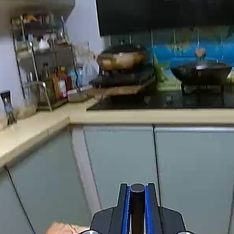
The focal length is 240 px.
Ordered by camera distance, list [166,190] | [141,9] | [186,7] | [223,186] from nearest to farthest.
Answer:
[223,186]
[166,190]
[186,7]
[141,9]

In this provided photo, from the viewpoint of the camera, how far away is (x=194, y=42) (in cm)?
135.1

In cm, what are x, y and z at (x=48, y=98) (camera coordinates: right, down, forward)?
(-39.3, -10.7, 132.8)

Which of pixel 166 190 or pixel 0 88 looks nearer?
pixel 166 190

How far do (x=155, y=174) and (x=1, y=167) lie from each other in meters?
0.69

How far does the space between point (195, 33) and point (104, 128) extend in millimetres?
798

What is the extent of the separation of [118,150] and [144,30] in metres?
0.72

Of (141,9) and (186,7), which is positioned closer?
(186,7)

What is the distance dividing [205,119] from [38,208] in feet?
2.68

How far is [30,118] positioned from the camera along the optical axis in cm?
126.7

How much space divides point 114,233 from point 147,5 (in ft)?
4.58

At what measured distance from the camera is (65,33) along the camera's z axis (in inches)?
61.71

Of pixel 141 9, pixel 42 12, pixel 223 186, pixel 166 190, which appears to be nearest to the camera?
pixel 223 186

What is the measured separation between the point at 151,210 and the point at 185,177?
102.3 centimetres

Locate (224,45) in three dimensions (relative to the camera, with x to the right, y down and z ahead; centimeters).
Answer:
(63.1, -44.0, 128.2)

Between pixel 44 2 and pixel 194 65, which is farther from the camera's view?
pixel 44 2

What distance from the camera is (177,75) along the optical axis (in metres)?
1.13

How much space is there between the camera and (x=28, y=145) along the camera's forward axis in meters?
0.93

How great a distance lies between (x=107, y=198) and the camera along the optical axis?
4.188 ft

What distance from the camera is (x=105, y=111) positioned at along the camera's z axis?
1166mm

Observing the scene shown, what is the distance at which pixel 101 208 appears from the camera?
4.320ft

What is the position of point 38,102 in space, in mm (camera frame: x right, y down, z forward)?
(-473, -88, 1382)

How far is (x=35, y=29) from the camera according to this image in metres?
1.34
